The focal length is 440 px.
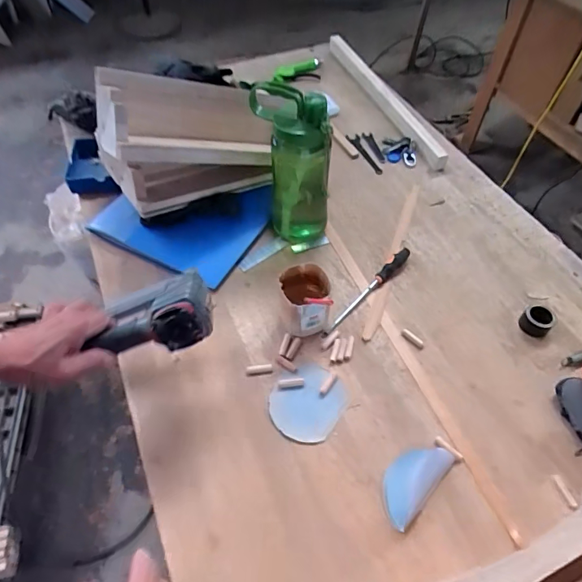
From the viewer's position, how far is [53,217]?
1.34m

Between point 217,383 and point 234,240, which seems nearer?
point 217,383

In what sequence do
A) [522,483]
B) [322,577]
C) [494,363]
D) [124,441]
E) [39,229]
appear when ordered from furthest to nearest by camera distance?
[39,229]
[124,441]
[494,363]
[522,483]
[322,577]

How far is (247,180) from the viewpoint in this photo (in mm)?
814

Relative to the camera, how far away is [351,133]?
3.421 feet

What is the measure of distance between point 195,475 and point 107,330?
22.8 cm

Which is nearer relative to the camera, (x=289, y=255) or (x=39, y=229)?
(x=289, y=255)

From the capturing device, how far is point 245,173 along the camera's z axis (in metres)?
0.80

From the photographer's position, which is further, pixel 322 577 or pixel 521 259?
pixel 521 259

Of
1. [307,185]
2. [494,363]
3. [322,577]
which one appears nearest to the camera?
[322,577]

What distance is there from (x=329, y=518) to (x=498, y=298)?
46.5 centimetres

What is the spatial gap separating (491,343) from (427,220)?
11.16 inches

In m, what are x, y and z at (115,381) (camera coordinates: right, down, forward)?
(-0.572, 0.296, 1.425)

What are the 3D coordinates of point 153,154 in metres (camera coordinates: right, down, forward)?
(-0.202, -0.201, 0.643)

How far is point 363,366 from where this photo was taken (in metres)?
0.68

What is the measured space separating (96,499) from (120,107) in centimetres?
113.2

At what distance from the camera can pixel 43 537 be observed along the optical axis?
120.7 cm

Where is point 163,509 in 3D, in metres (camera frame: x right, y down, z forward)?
(-0.164, 0.281, 0.561)

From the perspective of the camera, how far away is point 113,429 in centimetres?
136.6

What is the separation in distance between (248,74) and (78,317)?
33.88 inches

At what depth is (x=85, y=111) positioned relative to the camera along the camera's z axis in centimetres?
92.3

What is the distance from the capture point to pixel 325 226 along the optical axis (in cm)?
83.7

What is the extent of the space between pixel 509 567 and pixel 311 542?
0.23 metres
